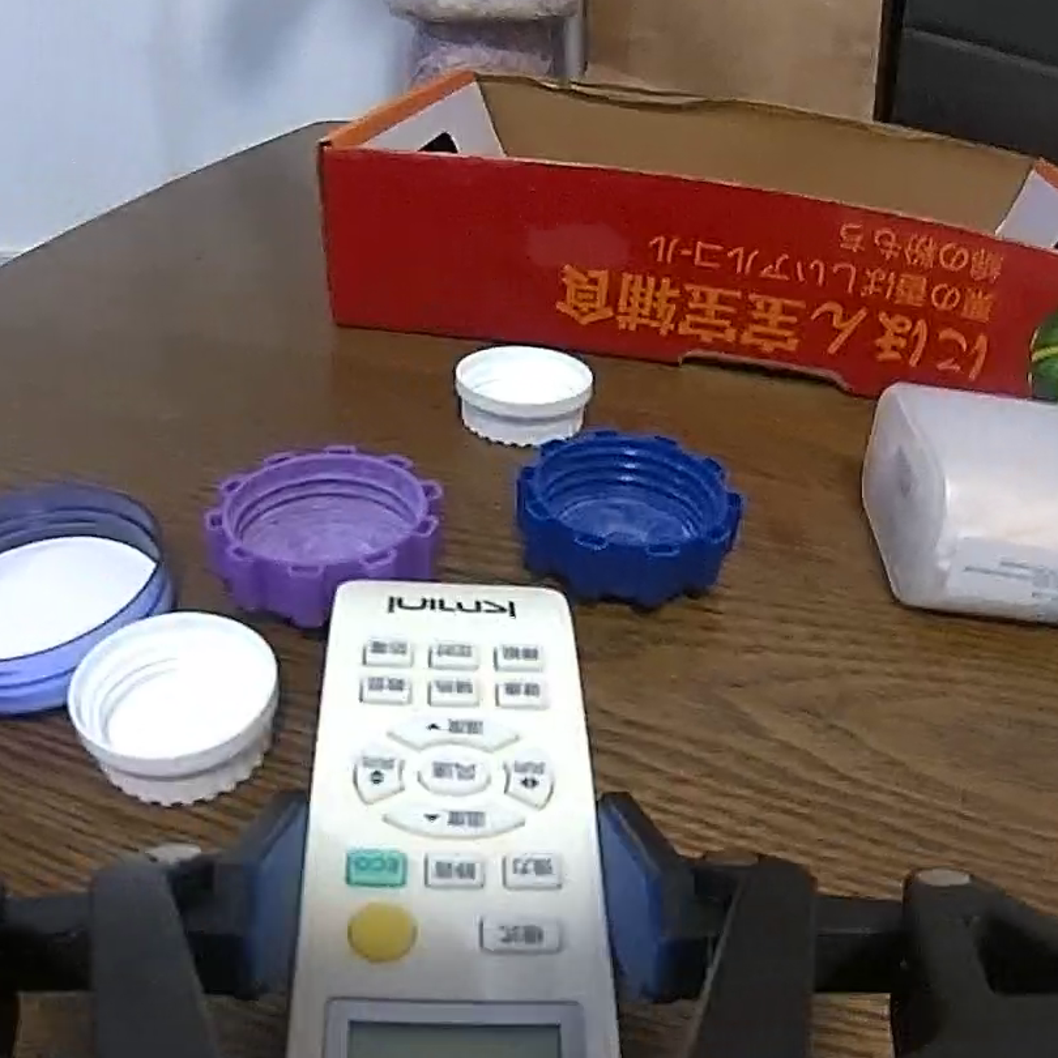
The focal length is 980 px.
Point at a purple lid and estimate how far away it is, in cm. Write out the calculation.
Location: (295, 528)
Edges: (218, 575), (430, 481)
Span in pixels = √((430 − 218)² + (575 − 481)²) = 232 px
True span ≈ 5.3 cm
Depth = focal length × true span / span in pixels = 980 × 5.3 / 232 = 22.4 cm
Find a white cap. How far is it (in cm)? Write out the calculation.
Location: (520, 399)
Edges: (459, 396), (589, 396)
Span in pixels = 589 − 459 = 130 px
True span ≈ 3.8 cm
Depth = focal length × true span / span in pixels = 980 × 3.8 / 130 = 28.6 cm
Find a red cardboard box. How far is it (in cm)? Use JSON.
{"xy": [513, 209], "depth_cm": 30.6}
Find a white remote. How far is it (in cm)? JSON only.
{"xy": [455, 952], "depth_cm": 11.8}
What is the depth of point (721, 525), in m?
0.21
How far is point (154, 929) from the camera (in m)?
0.08
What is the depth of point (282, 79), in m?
0.73
